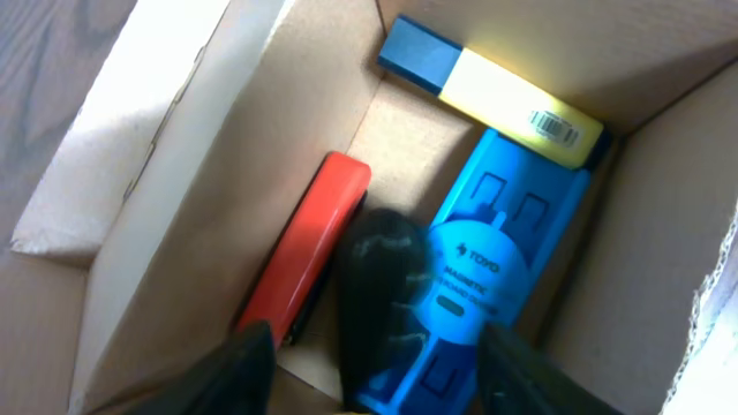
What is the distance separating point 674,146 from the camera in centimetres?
12.9

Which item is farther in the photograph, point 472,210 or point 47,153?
point 47,153

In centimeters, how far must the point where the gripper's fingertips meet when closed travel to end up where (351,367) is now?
8.4

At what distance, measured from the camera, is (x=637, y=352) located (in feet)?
0.329

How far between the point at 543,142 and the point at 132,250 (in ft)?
0.579

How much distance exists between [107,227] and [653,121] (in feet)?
0.927

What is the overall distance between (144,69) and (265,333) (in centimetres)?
19.6

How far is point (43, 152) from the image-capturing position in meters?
0.253

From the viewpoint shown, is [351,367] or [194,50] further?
[194,50]

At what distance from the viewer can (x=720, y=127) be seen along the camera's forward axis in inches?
4.23

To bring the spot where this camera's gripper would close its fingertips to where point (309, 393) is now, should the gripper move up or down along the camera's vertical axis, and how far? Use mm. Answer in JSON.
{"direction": "down", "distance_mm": 60}

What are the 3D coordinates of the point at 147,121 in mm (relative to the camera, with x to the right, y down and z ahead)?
(-132, -51, 219)

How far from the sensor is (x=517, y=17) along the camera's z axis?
140mm

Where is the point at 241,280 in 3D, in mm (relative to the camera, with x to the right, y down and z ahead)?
(-58, 32, 167)

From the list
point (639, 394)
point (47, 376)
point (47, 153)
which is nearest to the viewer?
point (639, 394)

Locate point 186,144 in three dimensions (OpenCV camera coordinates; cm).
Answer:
(-6.6, -2.2, 13.2)

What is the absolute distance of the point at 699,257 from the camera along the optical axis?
0.093 meters

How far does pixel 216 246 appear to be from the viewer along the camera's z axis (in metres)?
0.139

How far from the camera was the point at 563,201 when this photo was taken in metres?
0.173

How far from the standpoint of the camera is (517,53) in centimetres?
15.9

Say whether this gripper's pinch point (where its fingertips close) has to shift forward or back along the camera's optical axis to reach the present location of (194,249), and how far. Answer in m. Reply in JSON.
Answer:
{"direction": "forward", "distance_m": 0.033}

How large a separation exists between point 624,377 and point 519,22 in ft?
0.408

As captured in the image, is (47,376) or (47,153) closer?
(47,376)

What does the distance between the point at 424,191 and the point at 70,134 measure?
19.6cm

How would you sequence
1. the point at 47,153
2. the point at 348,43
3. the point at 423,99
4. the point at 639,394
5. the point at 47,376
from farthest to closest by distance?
the point at 47,153 → the point at 423,99 → the point at 348,43 → the point at 47,376 → the point at 639,394

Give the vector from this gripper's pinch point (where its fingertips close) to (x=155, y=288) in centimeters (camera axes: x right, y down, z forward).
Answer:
(-6.8, -0.8, 2.4)

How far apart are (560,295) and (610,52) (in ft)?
0.356
